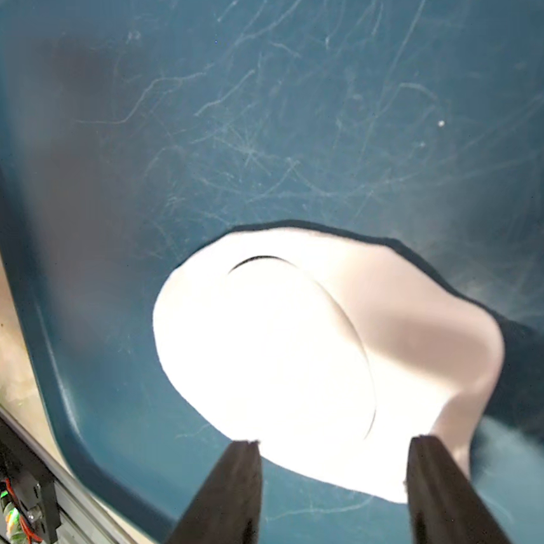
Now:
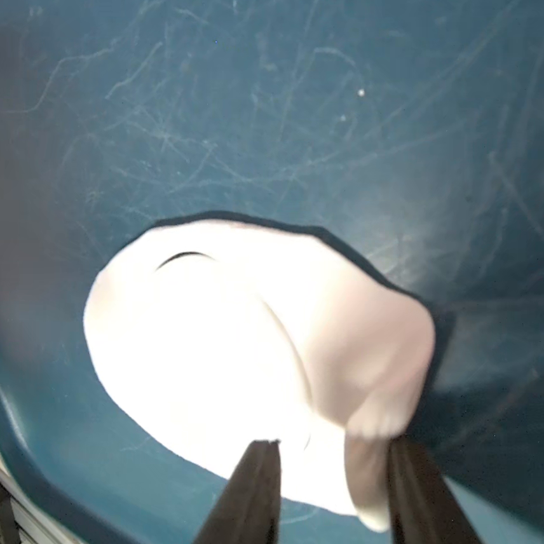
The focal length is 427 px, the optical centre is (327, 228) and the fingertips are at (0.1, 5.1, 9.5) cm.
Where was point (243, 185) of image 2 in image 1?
[322, 199]
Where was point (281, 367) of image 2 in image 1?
[348, 363]
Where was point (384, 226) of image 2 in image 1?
[455, 241]
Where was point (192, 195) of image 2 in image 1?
[271, 205]
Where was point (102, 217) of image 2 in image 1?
[180, 220]
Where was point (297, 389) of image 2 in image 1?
[363, 386]
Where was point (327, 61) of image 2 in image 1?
[411, 94]
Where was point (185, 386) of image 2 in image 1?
[250, 378]
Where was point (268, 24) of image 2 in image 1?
[357, 60]
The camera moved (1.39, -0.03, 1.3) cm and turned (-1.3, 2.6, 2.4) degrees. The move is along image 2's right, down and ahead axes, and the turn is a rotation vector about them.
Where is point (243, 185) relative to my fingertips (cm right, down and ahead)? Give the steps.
In image 1: (322, 199)
Lens distortion: small
Corrected for the turn = (322, 199) rotated by (1.3, -2.6, -2.4) degrees = (301, 190)
Parallax in x = 301 − 243 = 58 px
Pixels from centre = 301 − 327 = -26 px
Depth = (focal length × move right − pixels from centre × move ahead) ÷ parallax = (427 × 1.39 − (-26) × 1.3) ÷ 58 = (593.53 − (-33.8)) ÷ 58 = 627.33 ÷ 58 = 10.8 cm
Right of the camera = (x − centre x) × depth ÷ focal length = (243 − 327) × 10.8 ÷ 427 = -2.1 cm
Down from the camera = (y − centre y) × depth ÷ focal length = (185 − 228) × 10.8 ÷ 427 = -1.1 cm
Offset = (right, down, depth) − fingertips = (-2.1, -1.1, 10.8) − (0.1, 5.1, 9.5) = (-2.2, -6.2, 1.3) cm
Between the fingers? no
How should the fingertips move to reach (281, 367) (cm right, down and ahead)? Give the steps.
In image 1: (348, 363)
Lens distortion: small
Corrected for the turn = (348, 363) rotated by (1.3, -2.6, -2.4) degrees = (334, 352)
Parallax in x = 334 − 281 = 53 px
Pixels from centre = 334 − 327 = 7 px
Depth = (focal length × move right − pixels from centre × move ahead) ÷ parallax = (427 × 1.39 − 7 × 1.3) ÷ 53 = (593.53 − 9.1) ÷ 53 = 584.43 ÷ 53 = 11.0 cm
Right of the camera ≈ -1.2 cm
Down from the camera ≈ 3.3 cm
Offset = (right, down, depth) − fingertips = (-1.2, 3.3, 11.0) − (0.1, 5.1, 9.5) = (-1.3, -1.8, 1.5) cm
Between the fingers? no
